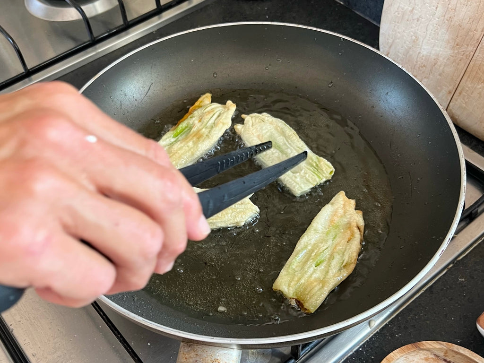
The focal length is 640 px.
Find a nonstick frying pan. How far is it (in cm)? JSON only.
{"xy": [340, 130], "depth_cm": 53.1}
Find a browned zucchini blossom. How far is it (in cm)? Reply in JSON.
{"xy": [323, 255], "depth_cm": 45.6}
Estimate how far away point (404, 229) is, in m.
0.46
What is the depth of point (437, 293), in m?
0.46
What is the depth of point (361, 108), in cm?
54.4
